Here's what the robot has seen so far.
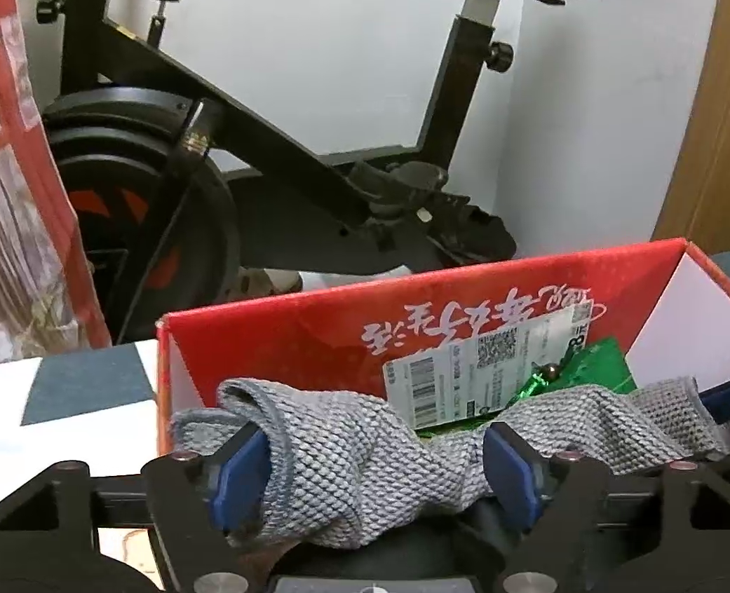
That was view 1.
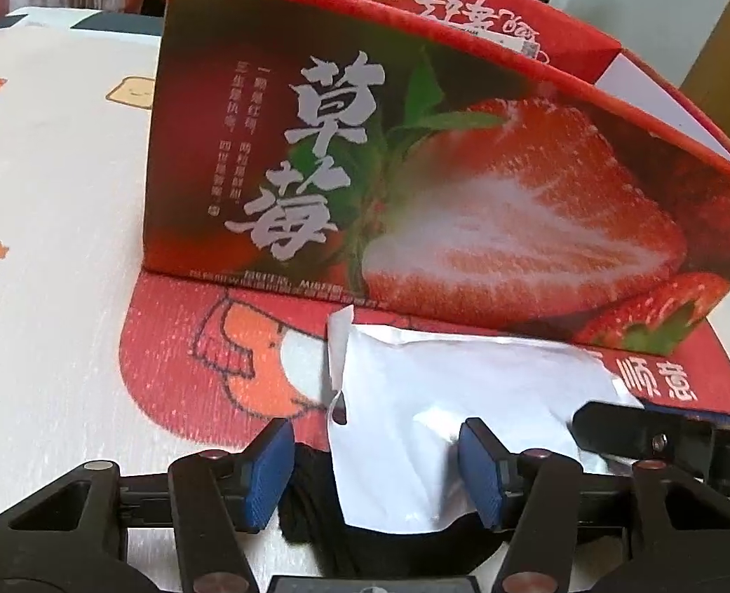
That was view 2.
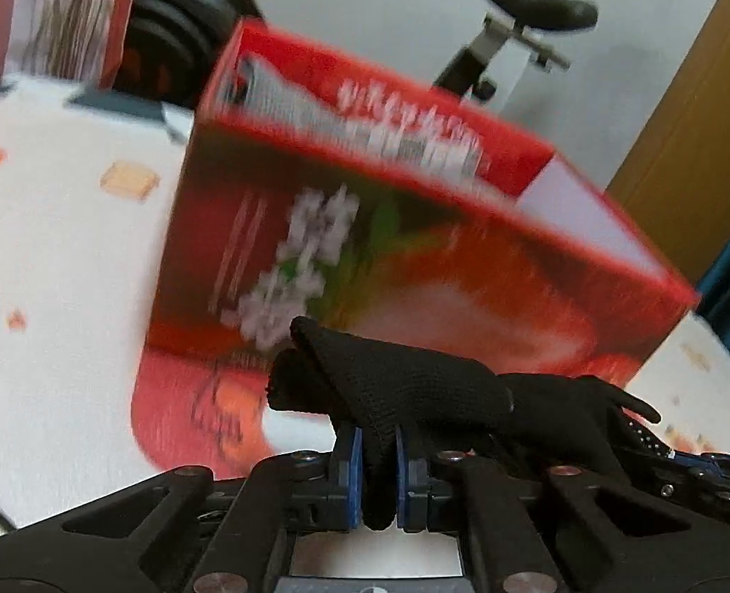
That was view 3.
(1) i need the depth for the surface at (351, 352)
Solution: roughly 0.136 metres
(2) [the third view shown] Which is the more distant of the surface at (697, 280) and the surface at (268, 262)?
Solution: the surface at (697, 280)
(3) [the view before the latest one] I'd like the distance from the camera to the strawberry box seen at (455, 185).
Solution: roughly 0.190 metres
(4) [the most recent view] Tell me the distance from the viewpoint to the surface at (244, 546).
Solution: roughly 0.069 metres
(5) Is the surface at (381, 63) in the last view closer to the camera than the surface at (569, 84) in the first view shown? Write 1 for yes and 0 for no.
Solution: 0
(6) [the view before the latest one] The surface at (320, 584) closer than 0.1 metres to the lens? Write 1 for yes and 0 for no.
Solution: 1
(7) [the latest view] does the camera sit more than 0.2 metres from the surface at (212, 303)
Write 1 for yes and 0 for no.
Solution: 1
